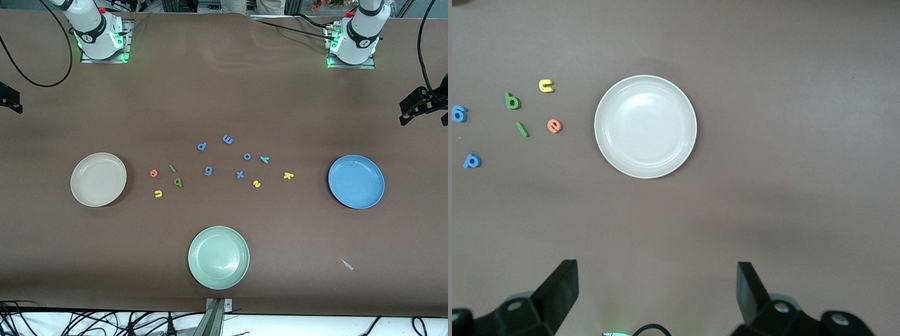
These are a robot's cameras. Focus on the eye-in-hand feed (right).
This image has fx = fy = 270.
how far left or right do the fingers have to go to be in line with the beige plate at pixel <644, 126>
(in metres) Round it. 0.05 metres to the left
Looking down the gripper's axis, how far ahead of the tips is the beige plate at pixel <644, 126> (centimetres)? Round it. around 39 centimetres
